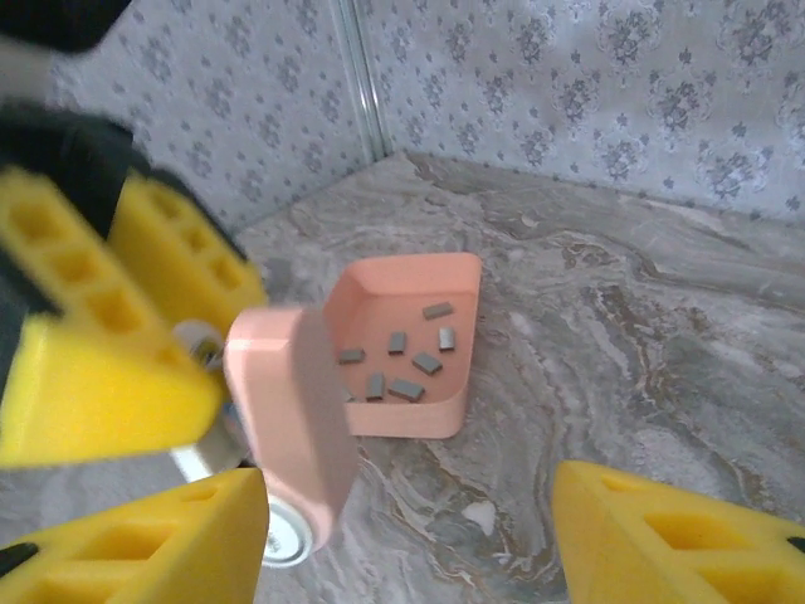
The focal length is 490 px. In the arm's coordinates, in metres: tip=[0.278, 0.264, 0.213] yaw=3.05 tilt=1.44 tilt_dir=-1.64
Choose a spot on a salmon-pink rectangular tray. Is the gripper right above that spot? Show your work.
Salmon-pink rectangular tray: at (457, 293)
Where the gripper would land: below the picture
Gap right in the picture ≈ 0.017 m
Gap up in the picture ≈ 0.336 m
Picture right, in the arm's axes = (cos(yaw), sin(yaw)) = (cos(3.05), sin(3.05)) = (-0.996, 0.091)
Picture up, in the arm's axes = (-sin(yaw), cos(yaw)) = (-0.091, -0.996)
Move = gap right × picture right + gap up × picture up = 0.017 × (-0.996, 0.091) + 0.336 × (-0.091, -0.996) = (-0.048, -0.333) m
Goal = tip + move = (0.278, 0.264) + (-0.048, -0.333) = (0.230, -0.069) m
Length of the move = √((-0.048)² + (-0.333)²) = 0.336 m
Lined up (within 0.02 m)? 0.336 ≥ 0.02, so no
